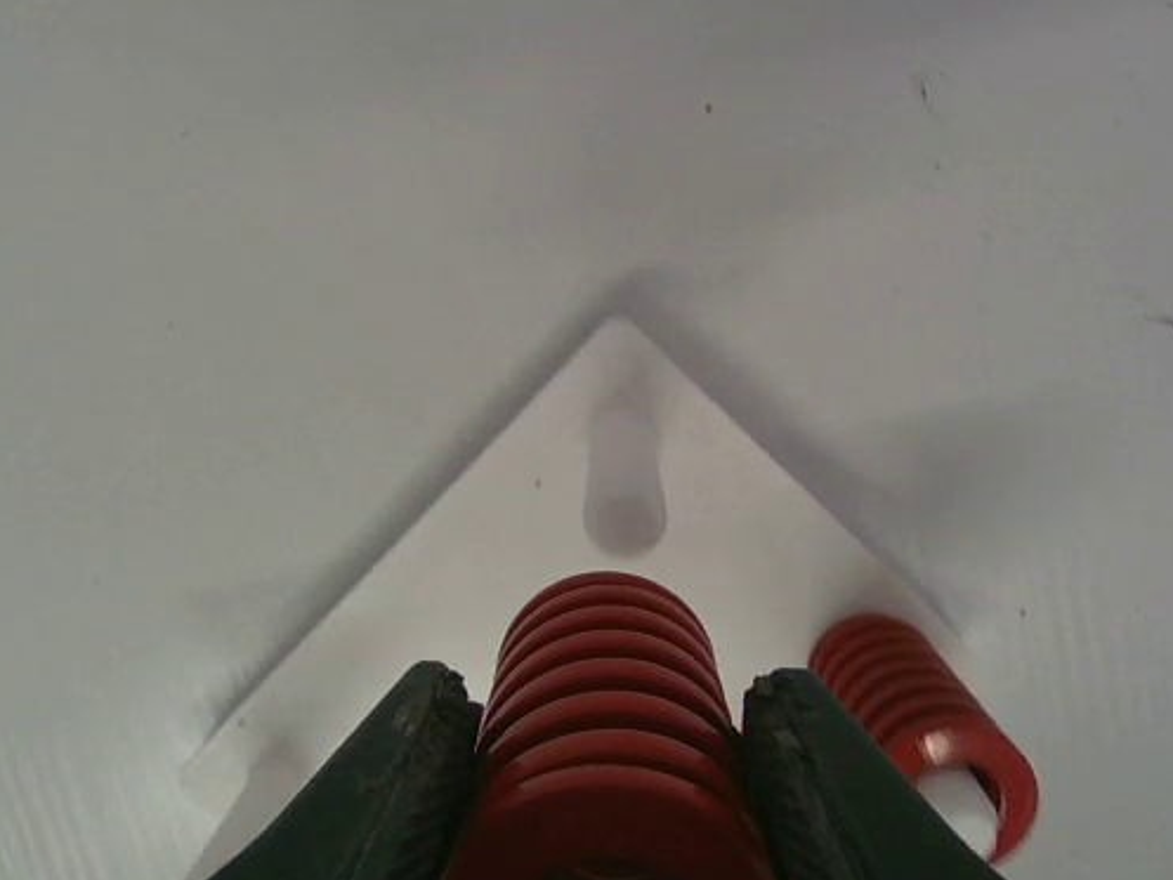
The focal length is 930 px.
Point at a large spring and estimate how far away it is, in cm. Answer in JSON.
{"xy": [888, 673], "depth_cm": 18.8}
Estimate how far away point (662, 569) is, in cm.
21.6
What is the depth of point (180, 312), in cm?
21.4
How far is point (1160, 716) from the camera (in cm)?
22.9
